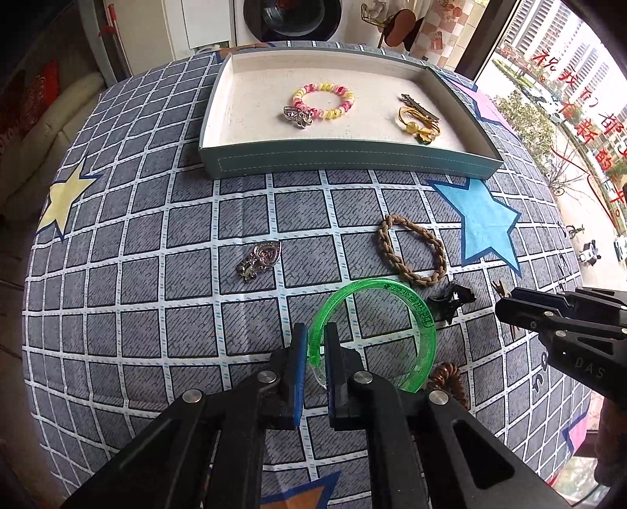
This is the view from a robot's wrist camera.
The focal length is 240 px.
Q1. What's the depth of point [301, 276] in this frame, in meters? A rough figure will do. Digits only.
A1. 0.16

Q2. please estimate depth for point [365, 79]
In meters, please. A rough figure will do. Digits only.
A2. 0.24

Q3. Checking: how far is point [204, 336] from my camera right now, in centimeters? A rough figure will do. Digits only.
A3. 14

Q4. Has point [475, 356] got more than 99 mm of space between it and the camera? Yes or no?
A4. Yes.

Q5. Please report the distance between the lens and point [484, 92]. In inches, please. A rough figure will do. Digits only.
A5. 13

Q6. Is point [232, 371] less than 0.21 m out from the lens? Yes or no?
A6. Yes.

